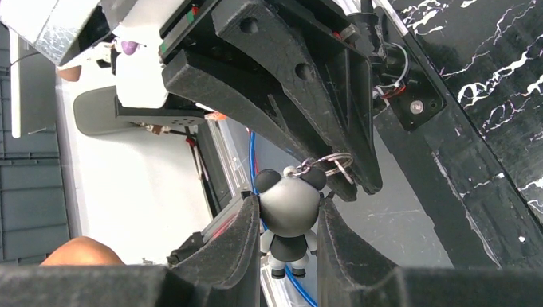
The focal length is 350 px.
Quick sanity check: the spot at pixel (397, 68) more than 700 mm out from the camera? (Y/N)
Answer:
N
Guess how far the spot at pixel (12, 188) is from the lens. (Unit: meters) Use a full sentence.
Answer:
From where the picture was taken, the spot at pixel (12, 188) is about 1.938 m away.
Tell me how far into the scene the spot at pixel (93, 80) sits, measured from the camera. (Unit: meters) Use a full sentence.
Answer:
The spot at pixel (93, 80) lies at roughly 2.590 m from the camera.
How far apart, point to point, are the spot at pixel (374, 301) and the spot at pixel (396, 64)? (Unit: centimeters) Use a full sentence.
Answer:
Measured point to point, the spot at pixel (374, 301) and the spot at pixel (396, 64) are 48.7 cm apart.
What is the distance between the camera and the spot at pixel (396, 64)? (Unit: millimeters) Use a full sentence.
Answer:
Along the camera's viewing axis, the spot at pixel (396, 64) is 479 mm out.
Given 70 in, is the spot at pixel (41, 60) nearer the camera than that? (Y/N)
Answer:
Y
